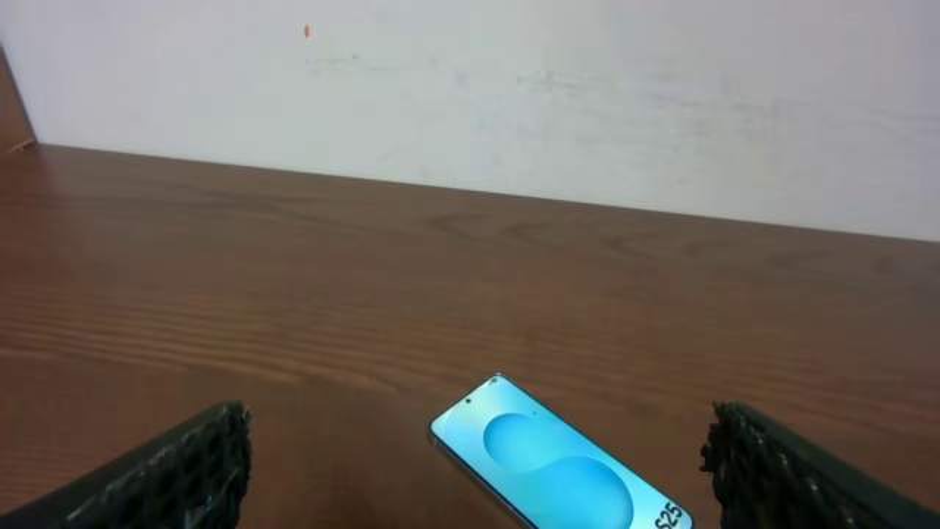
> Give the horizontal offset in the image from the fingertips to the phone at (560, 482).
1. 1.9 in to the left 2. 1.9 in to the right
2
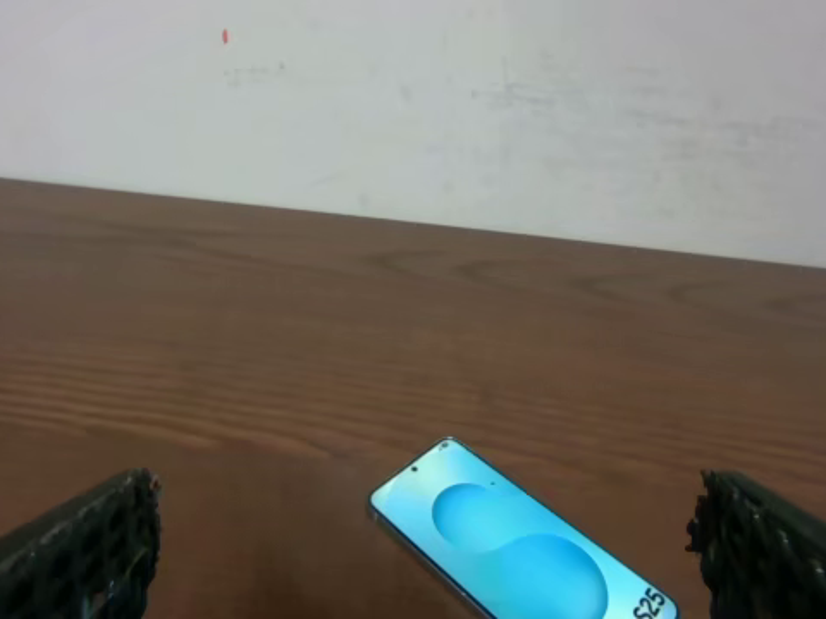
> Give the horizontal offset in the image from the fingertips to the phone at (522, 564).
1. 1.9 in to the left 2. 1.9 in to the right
2
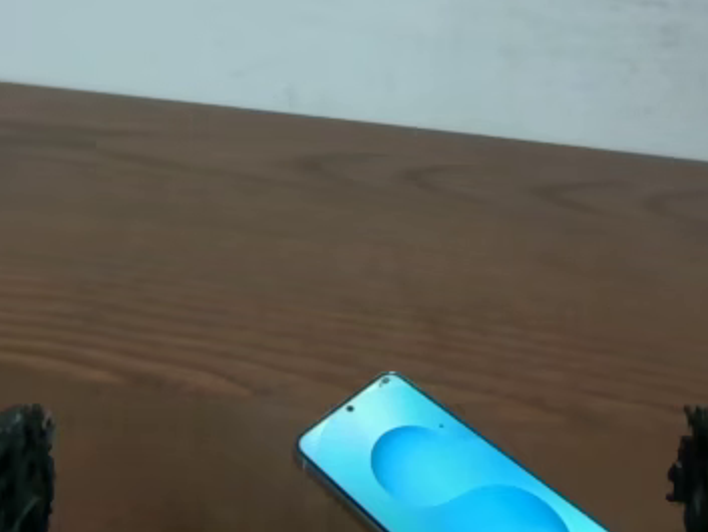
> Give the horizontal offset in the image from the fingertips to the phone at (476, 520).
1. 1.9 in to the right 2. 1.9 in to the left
1
